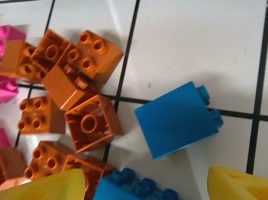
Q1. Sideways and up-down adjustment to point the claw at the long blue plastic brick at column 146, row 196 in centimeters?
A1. 0.1 centimetres right; 2.4 centimetres down

